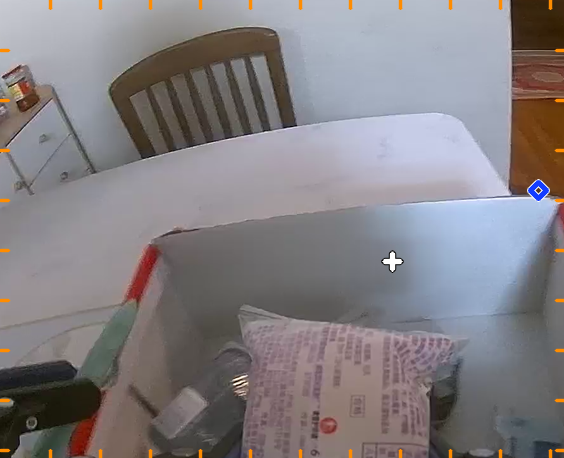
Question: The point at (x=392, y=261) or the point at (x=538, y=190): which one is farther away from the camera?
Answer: the point at (x=538, y=190)

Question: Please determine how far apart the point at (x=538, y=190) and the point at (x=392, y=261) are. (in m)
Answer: about 1.561 m

